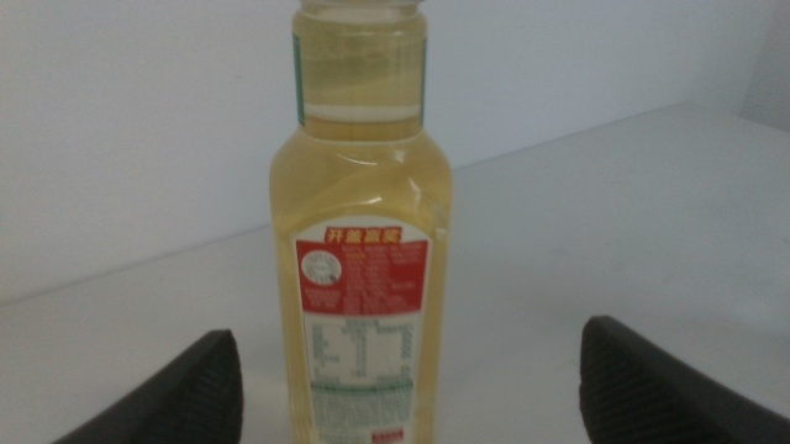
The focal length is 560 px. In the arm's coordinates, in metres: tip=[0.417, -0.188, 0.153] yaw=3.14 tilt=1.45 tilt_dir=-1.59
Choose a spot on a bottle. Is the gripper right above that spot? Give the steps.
Bottle: at (364, 247)
Going straight down, the gripper lands: below the image
Error right in the image ≈ -0.012 m
Error up in the image ≈ 0.061 m
Image right, in the arm's axes = (cos(yaw), sin(yaw)) = (cos(3.14), sin(3.14)) = (-1.000, 0.002)
Image up, in the arm's axes = (-sin(yaw), cos(yaw)) = (-0.002, -1.000)
Move = error right × image right + error up × image up = -0.012 × (-1.000, 0.002) + 0.061 × (-0.002, -1.000) = (0.012, -0.061) m
Target = tip + move = (0.417, -0.188) + (0.012, -0.061) = (0.429, -0.249) m
Distance to move = √(0.012² + (-0.061)²) = 0.062 m
Lined up (within 0.02 m)? 0.062 ≥ 0.02, so no
